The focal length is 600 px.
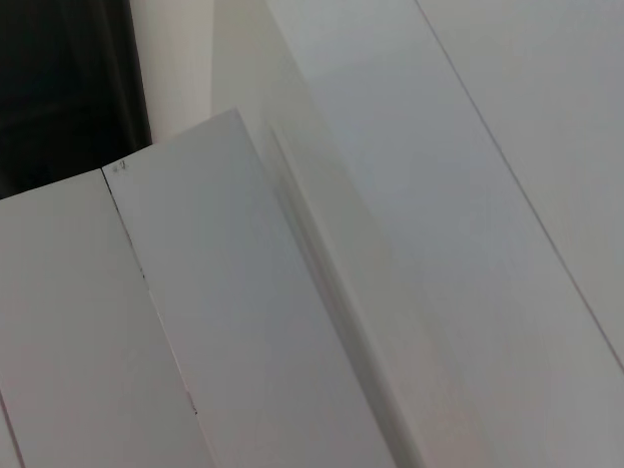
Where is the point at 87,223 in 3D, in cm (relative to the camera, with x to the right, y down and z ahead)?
(-54.8, -2.4, 149.5)

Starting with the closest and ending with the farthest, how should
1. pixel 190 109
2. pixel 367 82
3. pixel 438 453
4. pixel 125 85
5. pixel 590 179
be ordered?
pixel 590 179 → pixel 367 82 → pixel 438 453 → pixel 190 109 → pixel 125 85

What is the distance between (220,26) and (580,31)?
1.149 m

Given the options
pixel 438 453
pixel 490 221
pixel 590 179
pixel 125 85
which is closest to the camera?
pixel 590 179

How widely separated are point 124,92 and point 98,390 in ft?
7.128

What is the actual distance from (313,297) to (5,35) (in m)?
2.814

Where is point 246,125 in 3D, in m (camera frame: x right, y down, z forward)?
(-0.176, -0.292, 1.638)

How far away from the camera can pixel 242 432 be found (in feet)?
4.620

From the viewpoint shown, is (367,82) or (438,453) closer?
(367,82)

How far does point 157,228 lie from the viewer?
1493 mm

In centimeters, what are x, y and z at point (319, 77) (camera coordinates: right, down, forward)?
(1.2, -26.2, 101.9)

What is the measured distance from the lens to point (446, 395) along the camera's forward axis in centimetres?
102.2

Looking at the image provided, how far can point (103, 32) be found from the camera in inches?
118.89

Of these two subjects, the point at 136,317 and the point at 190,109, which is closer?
the point at 136,317

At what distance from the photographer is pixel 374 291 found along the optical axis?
117.2 centimetres

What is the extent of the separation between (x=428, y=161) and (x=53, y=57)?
332.8 centimetres

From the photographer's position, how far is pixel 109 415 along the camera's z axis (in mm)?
1417

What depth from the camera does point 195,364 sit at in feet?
4.716

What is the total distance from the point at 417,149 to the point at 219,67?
1019 millimetres

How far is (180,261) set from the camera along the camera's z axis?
147.8 centimetres

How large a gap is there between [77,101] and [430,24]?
3606 mm

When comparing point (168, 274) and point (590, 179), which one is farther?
point (168, 274)

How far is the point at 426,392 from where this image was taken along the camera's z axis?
111.0 cm
